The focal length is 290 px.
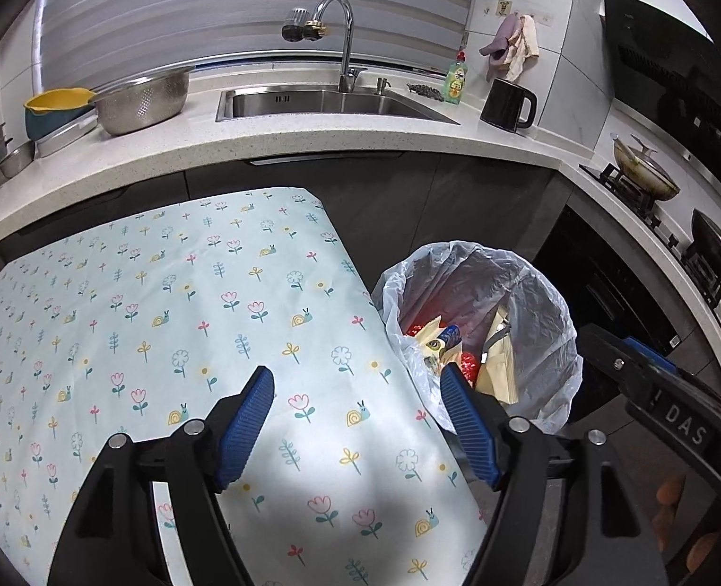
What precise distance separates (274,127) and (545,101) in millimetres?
892

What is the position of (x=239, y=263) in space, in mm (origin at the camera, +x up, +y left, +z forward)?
(31, 128, 289)

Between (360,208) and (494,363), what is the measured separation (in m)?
0.42

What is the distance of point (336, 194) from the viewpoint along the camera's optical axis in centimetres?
55.3

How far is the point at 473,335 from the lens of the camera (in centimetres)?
45.1

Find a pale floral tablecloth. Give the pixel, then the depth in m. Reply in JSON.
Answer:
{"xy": [175, 324], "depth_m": 0.228}

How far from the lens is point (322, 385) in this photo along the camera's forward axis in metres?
0.21

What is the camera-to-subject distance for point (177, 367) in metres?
0.20

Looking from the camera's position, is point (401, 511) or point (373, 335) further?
point (373, 335)

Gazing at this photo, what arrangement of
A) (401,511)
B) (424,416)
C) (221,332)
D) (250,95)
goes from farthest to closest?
(250,95) → (221,332) → (424,416) → (401,511)

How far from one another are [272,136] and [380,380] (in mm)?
397

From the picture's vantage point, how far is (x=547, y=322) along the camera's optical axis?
13.10 inches

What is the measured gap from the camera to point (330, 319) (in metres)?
0.26

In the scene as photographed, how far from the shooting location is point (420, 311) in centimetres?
43.1

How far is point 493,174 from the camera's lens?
67.1cm

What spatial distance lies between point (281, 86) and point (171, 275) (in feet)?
2.65

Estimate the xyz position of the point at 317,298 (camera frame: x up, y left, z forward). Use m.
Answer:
(-0.005, 0.041, 0.273)
